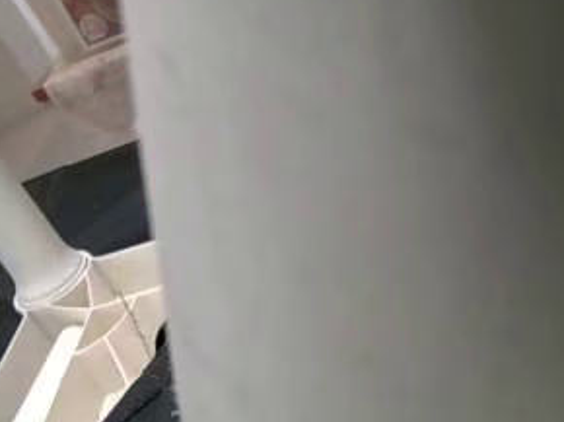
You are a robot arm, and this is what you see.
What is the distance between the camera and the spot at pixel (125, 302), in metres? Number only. 0.479
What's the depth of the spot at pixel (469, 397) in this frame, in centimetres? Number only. 5.0
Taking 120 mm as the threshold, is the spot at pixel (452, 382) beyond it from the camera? Nope
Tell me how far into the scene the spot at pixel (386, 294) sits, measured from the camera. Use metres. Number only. 0.049
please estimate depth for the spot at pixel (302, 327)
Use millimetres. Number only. 52
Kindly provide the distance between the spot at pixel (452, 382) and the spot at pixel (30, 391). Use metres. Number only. 0.431
